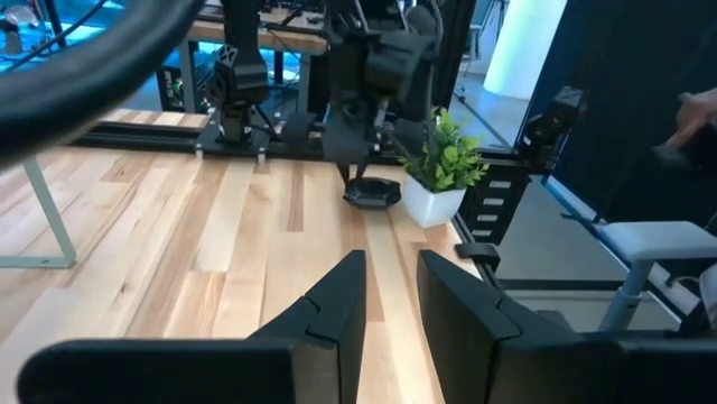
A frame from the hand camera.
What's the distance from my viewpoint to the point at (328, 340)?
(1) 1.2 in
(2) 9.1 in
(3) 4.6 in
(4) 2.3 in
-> 4
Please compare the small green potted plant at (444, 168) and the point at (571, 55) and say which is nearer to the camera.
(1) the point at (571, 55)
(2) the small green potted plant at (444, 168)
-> 2
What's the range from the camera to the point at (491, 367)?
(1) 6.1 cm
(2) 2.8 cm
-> 1
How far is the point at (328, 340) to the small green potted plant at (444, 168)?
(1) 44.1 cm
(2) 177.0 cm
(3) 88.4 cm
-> 1
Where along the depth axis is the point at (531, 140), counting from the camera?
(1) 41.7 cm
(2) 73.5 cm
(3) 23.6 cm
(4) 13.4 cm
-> 2
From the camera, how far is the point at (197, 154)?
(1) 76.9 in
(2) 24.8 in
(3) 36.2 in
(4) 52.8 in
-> 2
